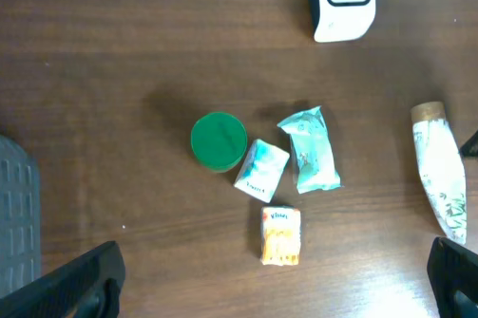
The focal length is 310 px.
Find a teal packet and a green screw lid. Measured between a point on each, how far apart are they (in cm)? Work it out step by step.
Teal packet: at (316, 177), depth ≈ 41.2 cm
Green screw lid: at (219, 138), depth ≈ 36.2 cm
Gap in the image plane ≈ 13.1 cm
Depth gap = 41.2 - 36.2 = 5.0 cm
Distance = sqrt(gap in the image plane^2 + depth gap^2) = sqrt(13.1^2 + 5.0^2) = 14.0 cm
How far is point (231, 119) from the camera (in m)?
0.37
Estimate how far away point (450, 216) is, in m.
0.45
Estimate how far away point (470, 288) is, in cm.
7.5
